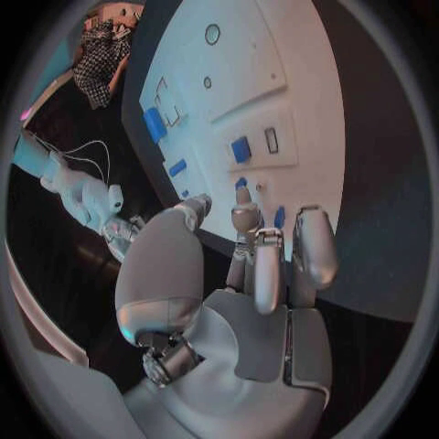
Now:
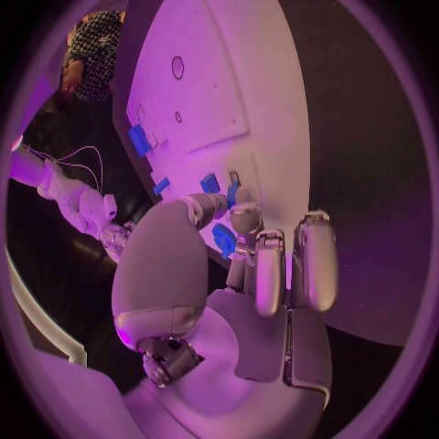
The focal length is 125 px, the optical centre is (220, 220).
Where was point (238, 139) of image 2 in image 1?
[274, 95]
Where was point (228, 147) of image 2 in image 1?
[263, 105]
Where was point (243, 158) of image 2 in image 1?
[280, 113]
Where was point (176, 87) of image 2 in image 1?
[209, 52]
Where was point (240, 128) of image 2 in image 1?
[279, 82]
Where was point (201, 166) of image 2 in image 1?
[229, 133]
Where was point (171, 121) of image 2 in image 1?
[198, 88]
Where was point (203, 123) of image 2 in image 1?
[237, 83]
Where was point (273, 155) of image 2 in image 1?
[309, 107]
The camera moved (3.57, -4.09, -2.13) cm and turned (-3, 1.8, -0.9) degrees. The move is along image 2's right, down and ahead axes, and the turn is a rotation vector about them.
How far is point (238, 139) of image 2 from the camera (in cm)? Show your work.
Same point in image 1: (274, 95)
Lens distortion: too large to triangulate
Depth by eye: about 11.1 cm
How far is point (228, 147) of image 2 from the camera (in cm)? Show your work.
Same point in image 1: (263, 105)
Lens distortion: too large to triangulate
Depth by eye: about 12.3 cm
